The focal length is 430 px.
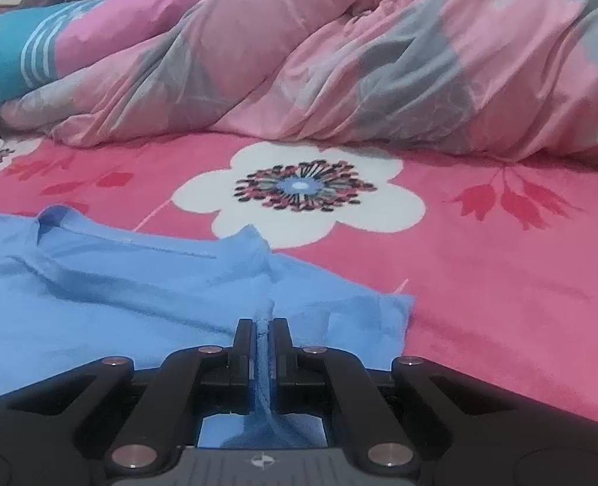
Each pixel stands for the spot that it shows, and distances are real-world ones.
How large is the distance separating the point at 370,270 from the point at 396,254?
0.027m

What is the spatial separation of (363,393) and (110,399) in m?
0.048

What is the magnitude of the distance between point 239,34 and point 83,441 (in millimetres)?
551

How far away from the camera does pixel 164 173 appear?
0.480 metres

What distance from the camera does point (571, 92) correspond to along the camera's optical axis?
38.0 centimetres

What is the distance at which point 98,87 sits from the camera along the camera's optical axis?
581 mm

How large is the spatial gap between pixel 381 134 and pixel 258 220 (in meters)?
0.193

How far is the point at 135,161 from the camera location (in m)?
0.521

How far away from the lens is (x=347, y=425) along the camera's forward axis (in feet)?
0.225

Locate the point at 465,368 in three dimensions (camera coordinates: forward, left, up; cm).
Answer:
(19.1, -7.9, -5.9)

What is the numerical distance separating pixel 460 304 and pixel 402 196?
0.161m

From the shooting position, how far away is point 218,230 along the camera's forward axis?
1.127ft

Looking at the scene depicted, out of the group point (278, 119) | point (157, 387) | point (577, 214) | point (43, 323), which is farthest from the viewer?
point (278, 119)

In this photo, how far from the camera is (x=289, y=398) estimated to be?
93 mm

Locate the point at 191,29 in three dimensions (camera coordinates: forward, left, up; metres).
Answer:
(0.518, 0.138, 0.280)

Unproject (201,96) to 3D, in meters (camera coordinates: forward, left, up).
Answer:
(0.548, 0.126, 0.192)

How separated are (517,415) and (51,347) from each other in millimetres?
203

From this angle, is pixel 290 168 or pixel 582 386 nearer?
pixel 582 386

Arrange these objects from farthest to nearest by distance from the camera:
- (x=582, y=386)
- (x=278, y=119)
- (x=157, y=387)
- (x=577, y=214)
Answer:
(x=278, y=119) > (x=577, y=214) > (x=582, y=386) > (x=157, y=387)

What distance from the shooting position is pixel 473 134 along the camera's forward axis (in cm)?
42.5

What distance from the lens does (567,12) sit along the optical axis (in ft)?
1.244

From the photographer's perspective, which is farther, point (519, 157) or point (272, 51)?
point (272, 51)

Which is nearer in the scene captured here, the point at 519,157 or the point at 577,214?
the point at 577,214
